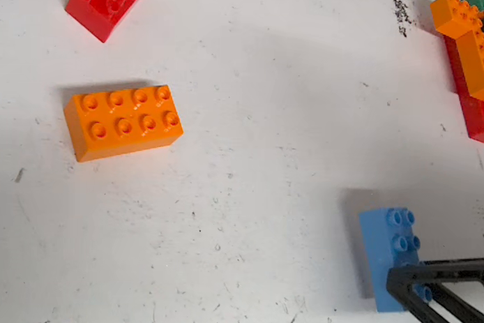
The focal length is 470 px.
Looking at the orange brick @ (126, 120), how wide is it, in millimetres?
35 millimetres
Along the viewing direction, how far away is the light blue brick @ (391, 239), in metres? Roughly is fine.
0.31 metres
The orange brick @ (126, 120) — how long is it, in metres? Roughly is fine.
0.06 metres
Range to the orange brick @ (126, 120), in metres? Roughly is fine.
0.27 metres
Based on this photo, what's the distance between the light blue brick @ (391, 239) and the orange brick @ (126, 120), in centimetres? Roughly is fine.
19 centimetres
